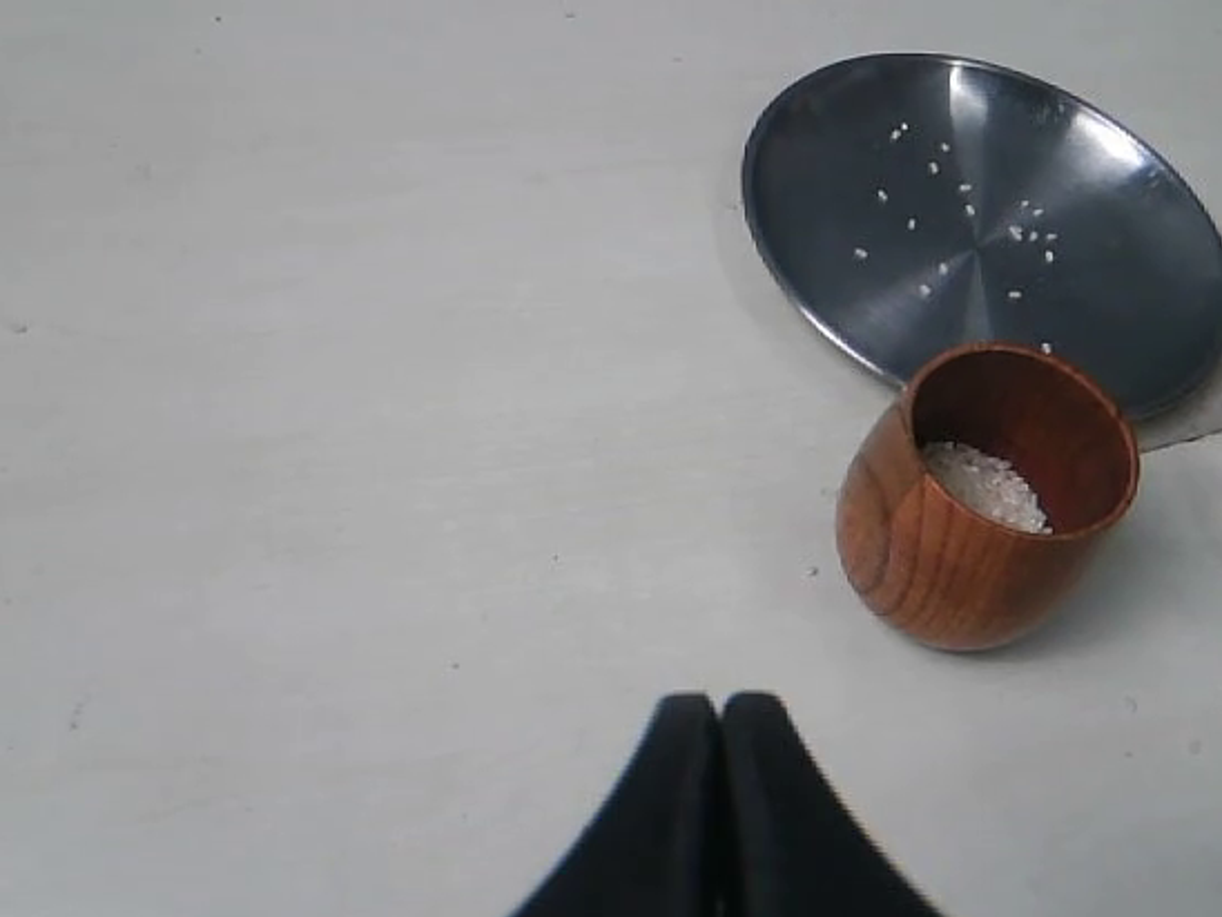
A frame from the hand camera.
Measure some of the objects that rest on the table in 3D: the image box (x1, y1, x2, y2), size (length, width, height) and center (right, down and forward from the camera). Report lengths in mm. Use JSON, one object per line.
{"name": "brown wooden cup", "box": [836, 344, 1139, 651], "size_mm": [74, 68, 76], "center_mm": [106, 18, 325]}

